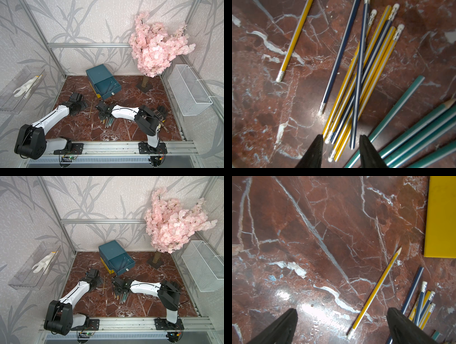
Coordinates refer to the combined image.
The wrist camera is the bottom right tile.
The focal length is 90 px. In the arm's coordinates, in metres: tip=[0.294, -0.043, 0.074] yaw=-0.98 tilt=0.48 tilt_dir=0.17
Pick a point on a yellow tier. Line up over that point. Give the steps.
Yellow tier: pixel (452, 216)
Spot straight below the gripper: (333, 290)
Error right in the image ~ 0.173 m
Error up in the image ~ 0.108 m
Image right, in the arm's axes = (cos(yaw), sin(yaw)) = (cos(-0.98), sin(-0.98)) = (0.557, -0.830)
Image up, in the arm's axes = (-sin(yaw), cos(yaw)) = (0.830, 0.557)
Move = error right * image right + error up * image up = 0.173 * (0.557, -0.830) + 0.108 * (0.830, 0.557) = (0.186, -0.083) m
Goal = tip + move = (0.294, -0.043) + (0.186, -0.083) = (0.480, -0.126) m
Length of the move = sqrt(0.186**2 + (-0.083)**2) = 0.204 m
Lined up to begin with (within 0.02 m)? 0.204 >= 0.02, so no
